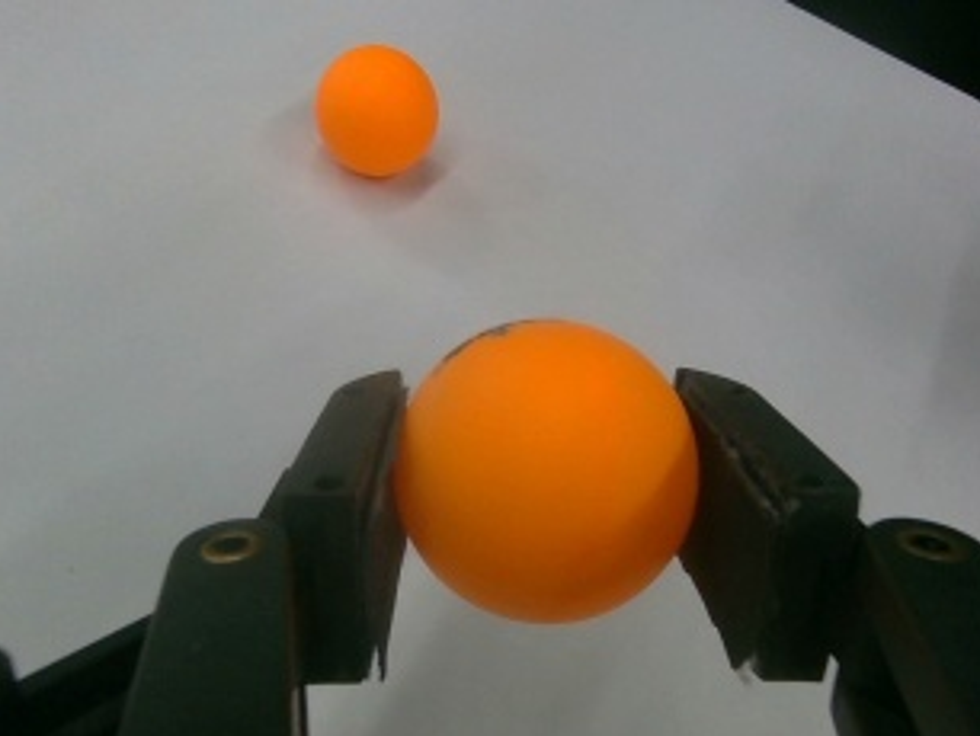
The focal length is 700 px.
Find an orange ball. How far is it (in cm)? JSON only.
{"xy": [549, 446], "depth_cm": 6.6}
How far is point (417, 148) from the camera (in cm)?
22.4
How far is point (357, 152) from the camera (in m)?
0.220
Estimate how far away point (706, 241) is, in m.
0.257
